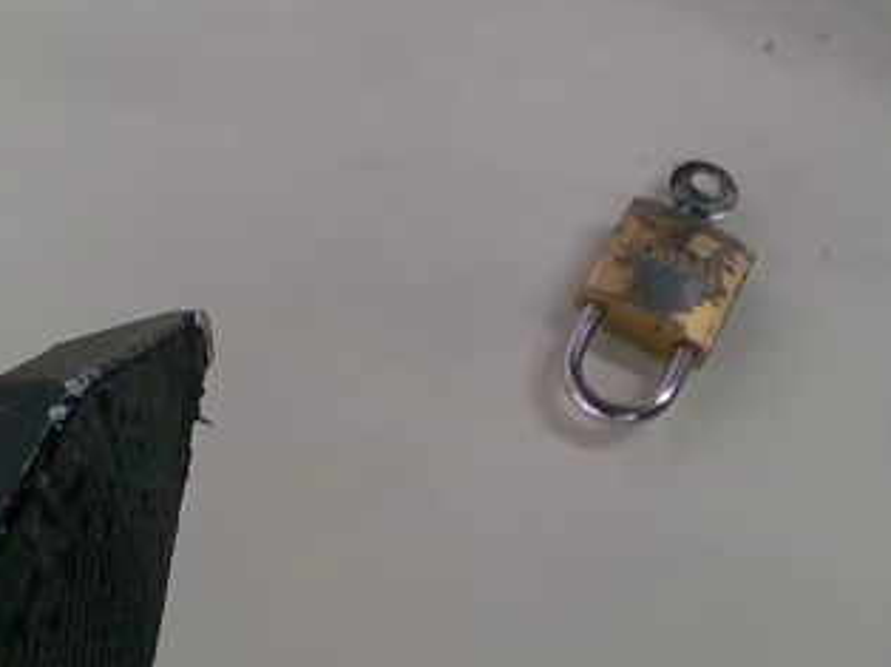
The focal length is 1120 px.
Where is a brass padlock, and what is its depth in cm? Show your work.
Position in the image: (665, 282)
Endpoints: (598, 258), (718, 329)
Apparent size = √((718 − 598)² + (329 − 258)²) = 139 px
True size ≈ 2.3 cm
Depth = focal length × true size ÷ apparent size = 1120 × 2.3 ÷ 139 = 18.5 cm
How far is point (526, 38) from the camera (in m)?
0.222
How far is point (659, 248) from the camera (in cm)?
18.9
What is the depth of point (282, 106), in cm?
20.7
